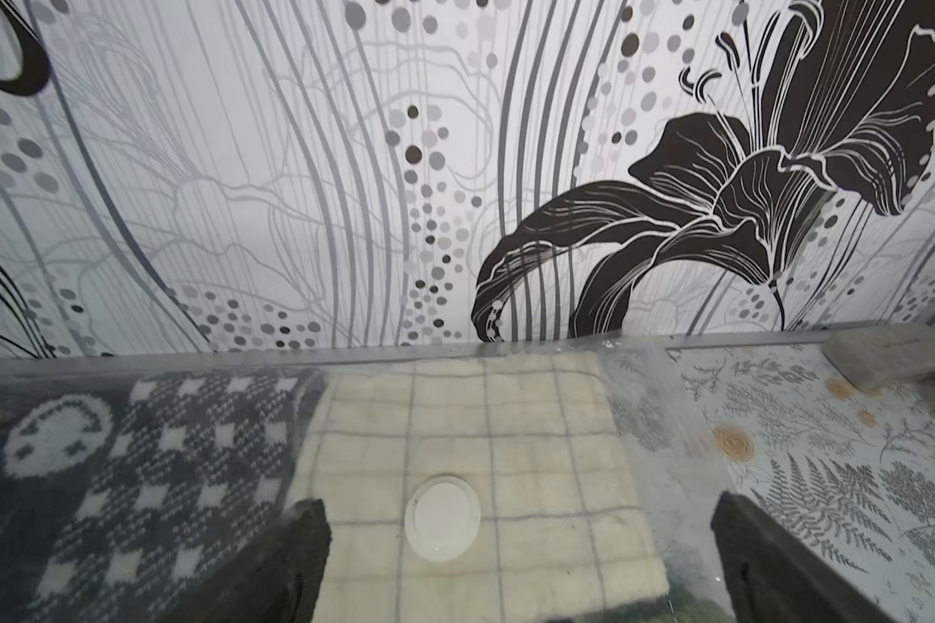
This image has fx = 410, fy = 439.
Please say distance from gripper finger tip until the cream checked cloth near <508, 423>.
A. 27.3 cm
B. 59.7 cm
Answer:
A
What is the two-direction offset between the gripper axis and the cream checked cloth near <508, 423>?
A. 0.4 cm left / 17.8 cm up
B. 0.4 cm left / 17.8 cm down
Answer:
B
